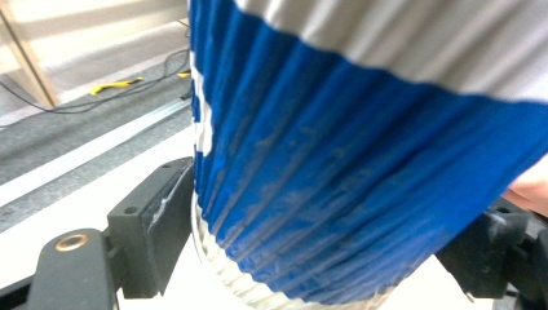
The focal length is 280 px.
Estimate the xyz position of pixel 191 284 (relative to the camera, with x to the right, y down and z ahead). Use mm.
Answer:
(-112, 177, 379)

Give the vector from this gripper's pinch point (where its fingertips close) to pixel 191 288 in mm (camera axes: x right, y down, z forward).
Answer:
(-121, 173, 262)

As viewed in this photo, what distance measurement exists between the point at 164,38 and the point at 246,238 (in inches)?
85.75

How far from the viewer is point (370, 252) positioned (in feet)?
0.20

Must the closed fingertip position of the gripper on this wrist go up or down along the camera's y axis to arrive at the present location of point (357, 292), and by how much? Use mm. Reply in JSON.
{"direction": "down", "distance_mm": 28}

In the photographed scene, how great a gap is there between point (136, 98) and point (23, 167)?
606mm

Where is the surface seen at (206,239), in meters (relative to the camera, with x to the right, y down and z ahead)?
(-0.019, 0.024, 0.079)

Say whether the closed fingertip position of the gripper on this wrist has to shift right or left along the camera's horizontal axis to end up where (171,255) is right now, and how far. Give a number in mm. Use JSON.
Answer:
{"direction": "left", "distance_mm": 38}

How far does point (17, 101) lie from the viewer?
1331mm

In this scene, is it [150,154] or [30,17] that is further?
[30,17]

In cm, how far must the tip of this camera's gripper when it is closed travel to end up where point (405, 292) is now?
40.8

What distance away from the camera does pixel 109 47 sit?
168.2 centimetres

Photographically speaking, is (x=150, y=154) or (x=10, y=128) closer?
(x=150, y=154)

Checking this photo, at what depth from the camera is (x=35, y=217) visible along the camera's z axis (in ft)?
1.31

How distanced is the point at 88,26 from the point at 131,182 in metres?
1.34

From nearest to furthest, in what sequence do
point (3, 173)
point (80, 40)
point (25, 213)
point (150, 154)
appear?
1. point (150, 154)
2. point (25, 213)
3. point (3, 173)
4. point (80, 40)

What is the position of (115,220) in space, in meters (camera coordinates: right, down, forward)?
(-0.037, 0.015, 0.064)

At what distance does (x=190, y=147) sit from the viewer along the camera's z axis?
0.55m

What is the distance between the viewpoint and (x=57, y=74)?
148.8cm

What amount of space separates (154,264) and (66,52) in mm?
1733

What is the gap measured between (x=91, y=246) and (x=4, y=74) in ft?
5.85

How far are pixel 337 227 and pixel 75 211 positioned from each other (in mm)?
486

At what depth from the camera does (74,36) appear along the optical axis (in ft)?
4.48

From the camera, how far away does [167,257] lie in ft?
0.25

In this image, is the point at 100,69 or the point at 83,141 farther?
the point at 100,69

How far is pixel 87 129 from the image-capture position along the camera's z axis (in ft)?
4.42

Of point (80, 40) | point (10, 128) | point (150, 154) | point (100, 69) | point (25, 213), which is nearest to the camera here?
point (150, 154)
